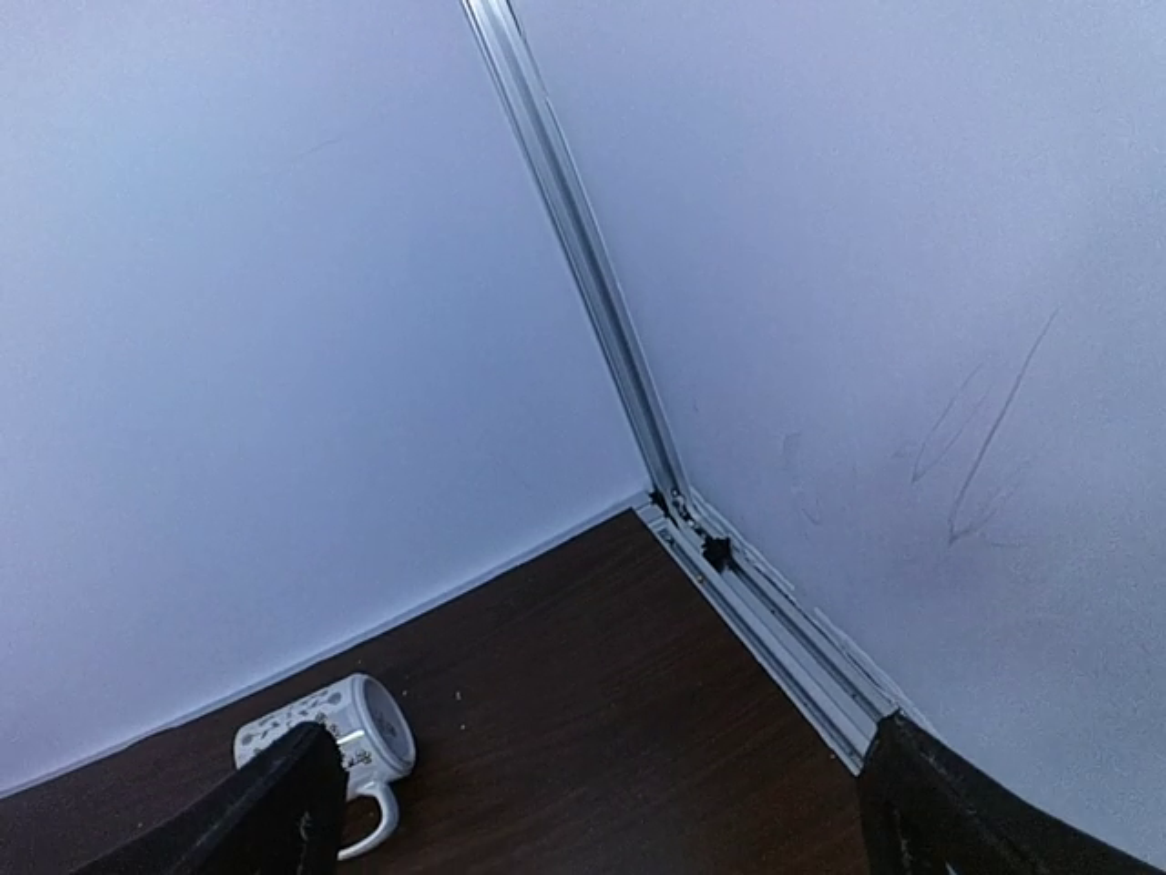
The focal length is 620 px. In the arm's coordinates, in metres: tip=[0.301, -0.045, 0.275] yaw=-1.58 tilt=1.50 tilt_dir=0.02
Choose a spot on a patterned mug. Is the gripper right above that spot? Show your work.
Patterned mug: at (367, 724)
Going straight down, the gripper lands: below the image
Error right in the image ~ -0.238 m
Error up in the image ~ 0.181 m
Image right, in the arm's axes = (cos(yaw), sin(yaw)) = (cos(-1.58), sin(-1.58)) = (-0.009, -1.000)
Image up, in the arm's axes = (-sin(yaw), cos(yaw)) = (1.000, -0.009)
Move = error right * image right + error up * image up = -0.238 * (-0.009, -1.000) + 0.181 * (1.000, -0.009) = (0.183, 0.236) m
New position = tip + move = (0.301, -0.045) + (0.183, 0.236) = (0.484, 0.191) m
Length of the move = sqrt(0.183**2 + 0.236**2) = 0.299 m
Lined up (within 0.02 m)? 0.299 >= 0.02, so no
